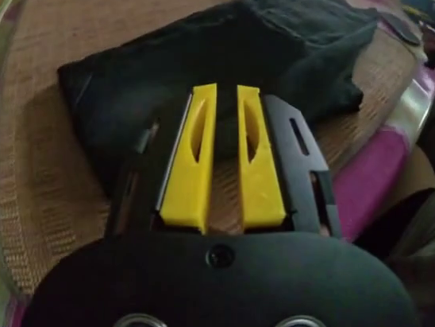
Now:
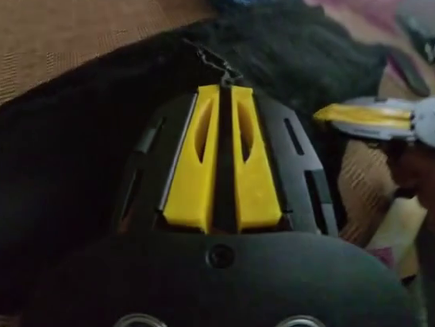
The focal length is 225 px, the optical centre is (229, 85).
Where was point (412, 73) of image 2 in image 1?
[403, 30]
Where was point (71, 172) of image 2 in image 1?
[182, 76]
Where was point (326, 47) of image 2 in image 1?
[331, 10]
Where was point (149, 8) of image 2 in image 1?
out of view
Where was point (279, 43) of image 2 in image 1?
[298, 8]
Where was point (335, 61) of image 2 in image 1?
[339, 17]
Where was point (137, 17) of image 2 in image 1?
out of view
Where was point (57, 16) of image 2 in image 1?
out of view
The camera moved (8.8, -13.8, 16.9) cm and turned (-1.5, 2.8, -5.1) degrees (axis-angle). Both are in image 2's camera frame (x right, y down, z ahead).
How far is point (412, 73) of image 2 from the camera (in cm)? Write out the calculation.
In image 1: (403, 30)
Lens distortion: too large to triangulate
Depth by eye ≈ 60.2 cm
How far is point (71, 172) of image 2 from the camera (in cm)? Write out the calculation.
In image 1: (182, 76)
Lens distortion: too large to triangulate
Depth by eye ≈ 22.1 cm
